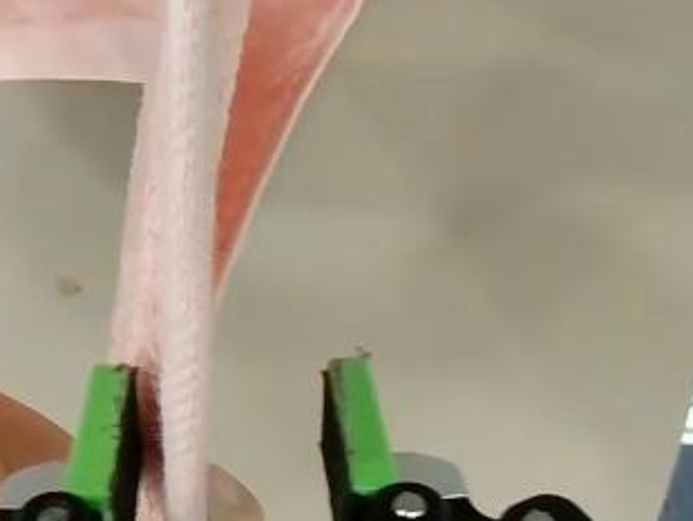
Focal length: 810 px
front-most of point (517, 428), point (680, 188): Point (680, 188)
point (57, 197)/point (396, 10) closer to camera: Point (396, 10)
sensor-to-point (293, 323) distance: 608 mm
sensor-to-point (269, 200) distance: 573 mm
estimated depth of point (559, 215): 553 mm
point (57, 197) to point (680, 188) straight line: 459 mm
point (517, 428) / point (293, 323) distance: 194 mm
